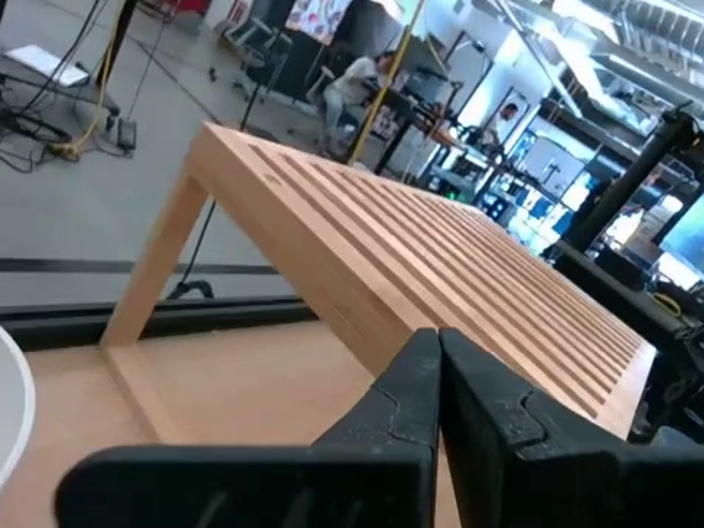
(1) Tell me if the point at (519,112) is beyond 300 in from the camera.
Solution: No.
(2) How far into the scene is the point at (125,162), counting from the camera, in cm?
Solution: 255.8 cm.
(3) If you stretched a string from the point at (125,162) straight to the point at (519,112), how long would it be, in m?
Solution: 3.228 m.
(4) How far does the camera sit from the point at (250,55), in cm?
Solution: 453.5 cm.
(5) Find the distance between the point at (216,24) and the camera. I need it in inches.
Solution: 194.6 in.
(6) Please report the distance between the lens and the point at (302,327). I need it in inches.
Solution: 18.5 in.
